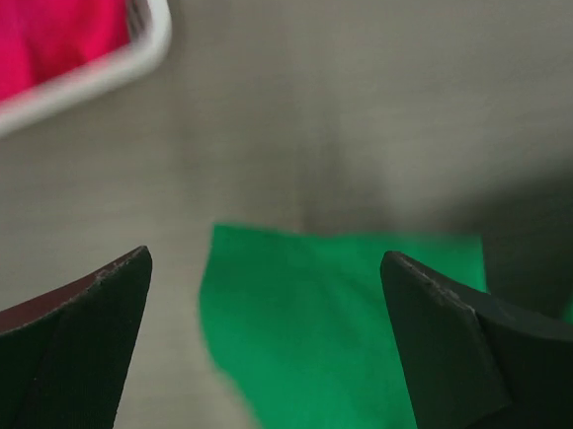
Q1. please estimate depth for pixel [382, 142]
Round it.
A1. 41 cm

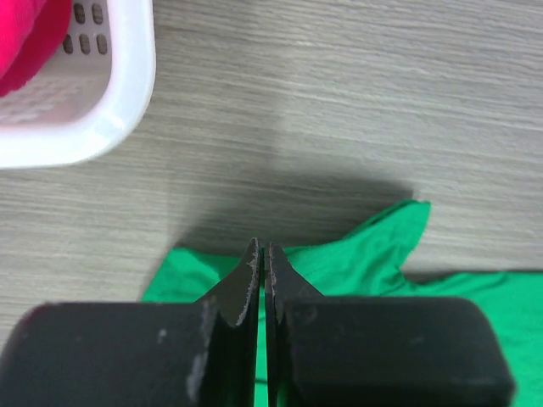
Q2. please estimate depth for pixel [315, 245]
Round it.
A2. 25 cm

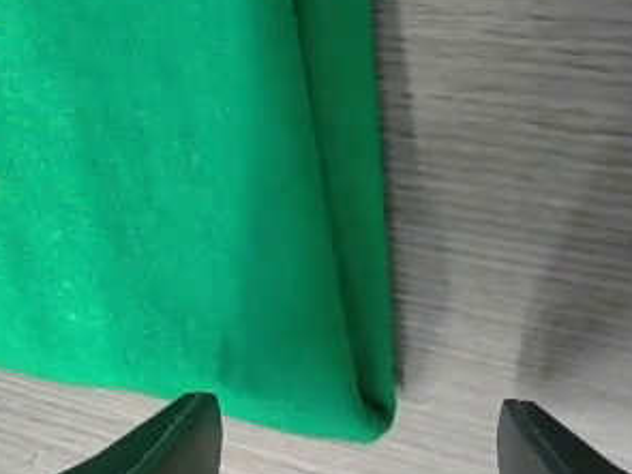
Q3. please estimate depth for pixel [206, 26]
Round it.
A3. 13 cm

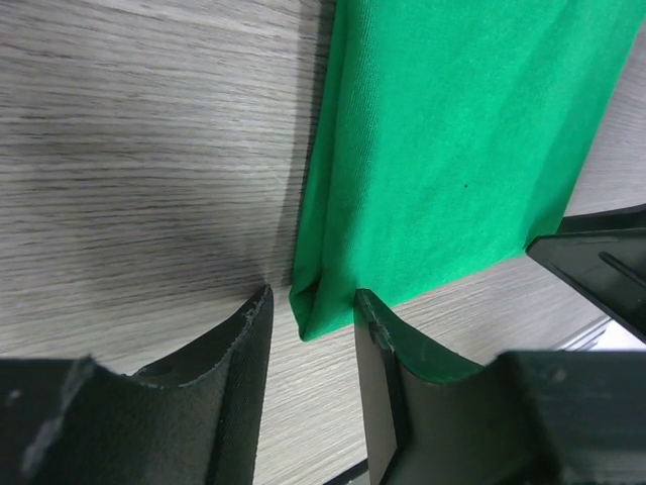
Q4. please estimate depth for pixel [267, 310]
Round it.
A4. 13 cm

